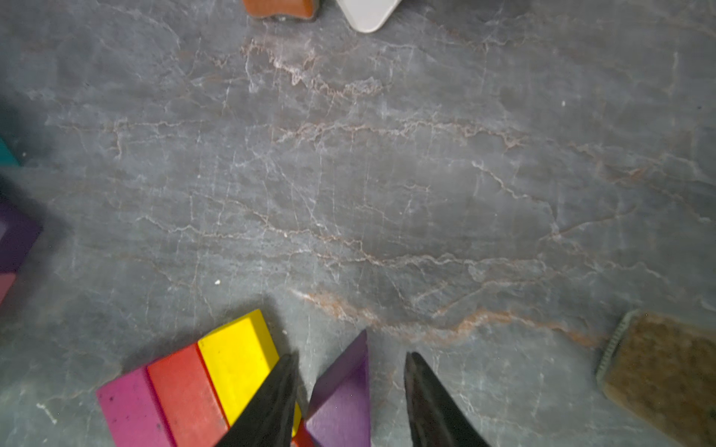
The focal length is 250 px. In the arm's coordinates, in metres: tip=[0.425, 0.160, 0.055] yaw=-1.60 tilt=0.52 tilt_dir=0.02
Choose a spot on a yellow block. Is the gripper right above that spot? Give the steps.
Yellow block: at (236, 364)
Where the gripper would land: (354, 324)
Error right in the picture ~ -0.060 m
Error up in the picture ~ -0.016 m
Picture right, in the arm's axes = (cos(yaw), sin(yaw)) = (cos(-1.60), sin(-1.60)) = (-0.029, -1.000)
Picture up, in the arm's axes = (-sin(yaw), cos(yaw)) = (1.000, -0.029)
Move = error right * picture right + error up * picture up = -0.060 * (-0.029, -1.000) + (-0.016) * (1.000, -0.029) = (-0.014, 0.060) m
Goal = tip + move = (0.425, 0.160) + (-0.014, 0.060) = (0.411, 0.220) m
Length of the move = sqrt((-0.014)**2 + 0.060**2) = 0.062 m
Lined up (within 0.02 m)? 0.062 >= 0.02, so no
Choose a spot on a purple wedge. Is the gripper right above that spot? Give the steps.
Purple wedge: at (343, 399)
Where the gripper would land: (354, 324)
Error right in the picture ~ -0.004 m
Error up in the picture ~ -0.022 m
Picture right, in the arm's axes = (cos(yaw), sin(yaw)) = (cos(-1.60), sin(-1.60)) = (-0.029, -1.000)
Picture up, in the arm's axes = (-sin(yaw), cos(yaw)) = (1.000, -0.029)
Move = error right * picture right + error up * picture up = -0.004 * (-0.029, -1.000) + (-0.022) * (1.000, -0.029) = (-0.022, 0.005) m
Goal = tip + move = (0.425, 0.160) + (-0.022, 0.005) = (0.403, 0.165) m
Length of the move = sqrt((-0.022)**2 + 0.005**2) = 0.023 m
Lined up (within 0.02 m)? 0.023 >= 0.02, so no
